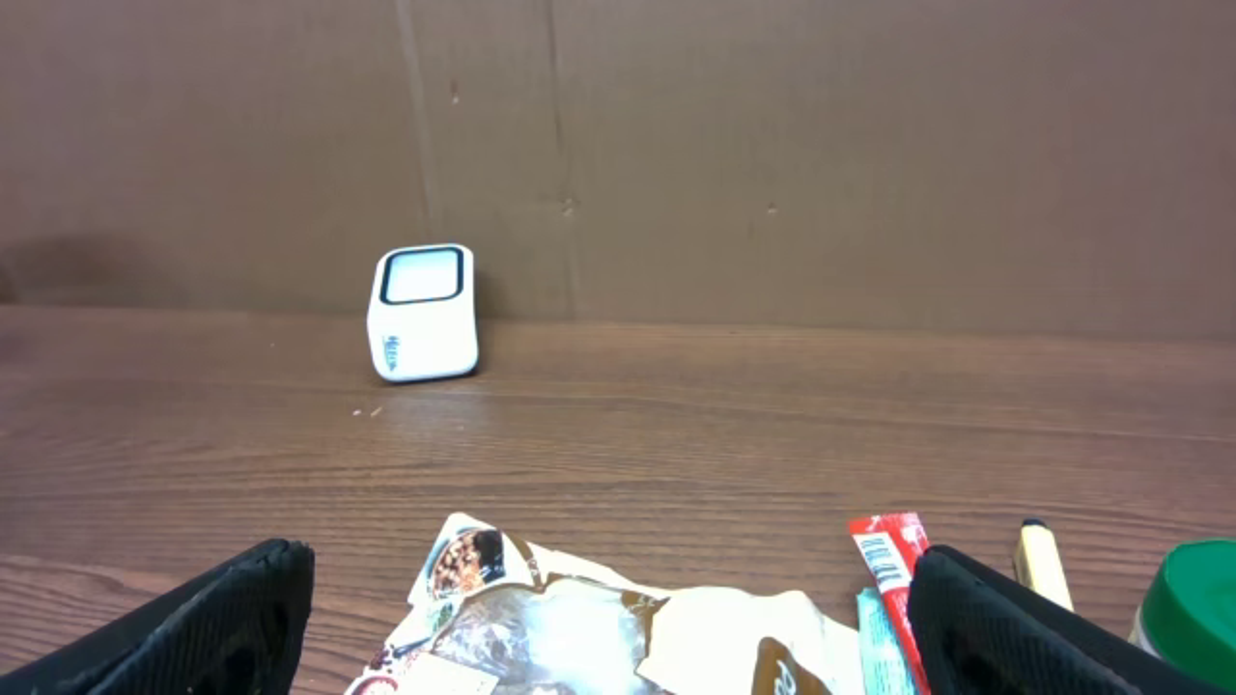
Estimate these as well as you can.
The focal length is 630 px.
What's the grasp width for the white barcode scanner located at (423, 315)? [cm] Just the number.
9.0

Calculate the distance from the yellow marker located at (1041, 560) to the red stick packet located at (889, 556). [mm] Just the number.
76

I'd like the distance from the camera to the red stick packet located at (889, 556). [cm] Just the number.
28.6

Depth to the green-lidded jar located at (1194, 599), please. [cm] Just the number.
20.3

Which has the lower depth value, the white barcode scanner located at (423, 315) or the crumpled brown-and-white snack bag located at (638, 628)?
crumpled brown-and-white snack bag

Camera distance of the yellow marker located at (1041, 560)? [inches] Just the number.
11.5

